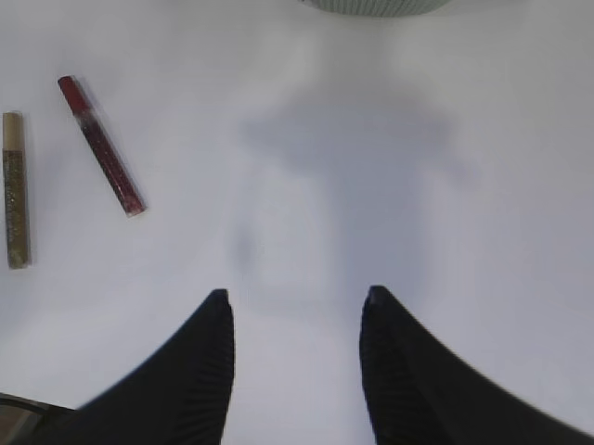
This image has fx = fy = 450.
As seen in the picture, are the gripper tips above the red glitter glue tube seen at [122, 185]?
no
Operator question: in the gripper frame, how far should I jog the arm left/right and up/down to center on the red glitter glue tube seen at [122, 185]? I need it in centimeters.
left by 13.6 centimeters, then down by 6.7 centimeters
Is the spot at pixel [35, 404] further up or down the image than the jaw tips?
down
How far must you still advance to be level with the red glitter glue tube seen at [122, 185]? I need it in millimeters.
251 millimeters
